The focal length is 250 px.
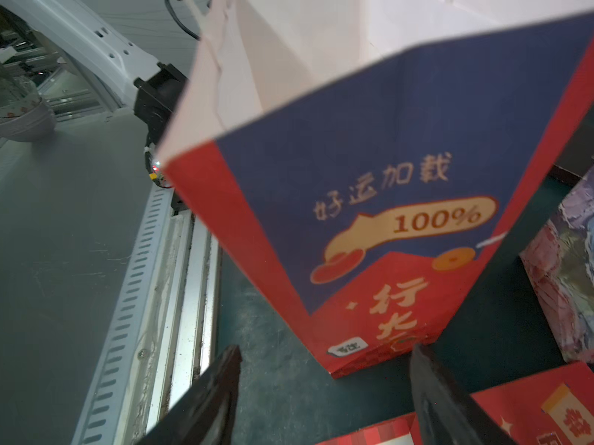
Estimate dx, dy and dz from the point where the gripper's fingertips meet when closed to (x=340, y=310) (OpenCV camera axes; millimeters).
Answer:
(15, -3, 43)

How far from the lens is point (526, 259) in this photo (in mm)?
273

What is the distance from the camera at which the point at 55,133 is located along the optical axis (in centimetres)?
65.0

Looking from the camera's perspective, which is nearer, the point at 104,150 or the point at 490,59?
the point at 490,59

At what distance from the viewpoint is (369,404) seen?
9.34 inches

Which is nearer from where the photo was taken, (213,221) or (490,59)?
(490,59)

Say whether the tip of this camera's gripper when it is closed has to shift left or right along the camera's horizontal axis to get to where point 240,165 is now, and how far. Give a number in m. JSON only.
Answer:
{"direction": "left", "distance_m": 0.024}

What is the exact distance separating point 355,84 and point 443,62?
2.0cm

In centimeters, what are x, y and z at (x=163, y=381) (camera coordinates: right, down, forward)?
(-14.1, 15.9, 28.7)

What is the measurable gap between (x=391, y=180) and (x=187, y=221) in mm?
394

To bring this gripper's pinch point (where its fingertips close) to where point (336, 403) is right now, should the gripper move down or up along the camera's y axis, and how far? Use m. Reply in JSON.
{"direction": "down", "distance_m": 0.114}

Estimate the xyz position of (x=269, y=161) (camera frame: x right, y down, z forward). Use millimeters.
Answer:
(-6, -15, 64)

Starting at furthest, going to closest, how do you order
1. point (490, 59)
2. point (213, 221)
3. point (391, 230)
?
1. point (391, 230)
2. point (213, 221)
3. point (490, 59)

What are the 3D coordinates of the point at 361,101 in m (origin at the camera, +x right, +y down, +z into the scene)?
(0.015, -0.027, 0.057)

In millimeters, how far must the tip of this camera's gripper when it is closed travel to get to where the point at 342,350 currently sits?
111

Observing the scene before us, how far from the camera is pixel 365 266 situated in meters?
0.110

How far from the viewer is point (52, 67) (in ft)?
3.021

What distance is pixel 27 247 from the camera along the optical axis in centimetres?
43.7

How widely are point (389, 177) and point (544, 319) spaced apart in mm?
312

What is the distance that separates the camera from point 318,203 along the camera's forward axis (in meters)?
0.078

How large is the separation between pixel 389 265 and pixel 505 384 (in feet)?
0.717

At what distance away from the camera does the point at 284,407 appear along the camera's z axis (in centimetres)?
25.1

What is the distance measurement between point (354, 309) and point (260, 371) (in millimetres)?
180

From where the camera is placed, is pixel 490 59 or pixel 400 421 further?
pixel 400 421

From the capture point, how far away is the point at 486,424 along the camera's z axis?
5.8cm

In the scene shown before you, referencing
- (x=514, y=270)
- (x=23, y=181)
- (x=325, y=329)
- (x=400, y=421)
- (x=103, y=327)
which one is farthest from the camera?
(x=23, y=181)

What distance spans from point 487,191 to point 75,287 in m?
0.482
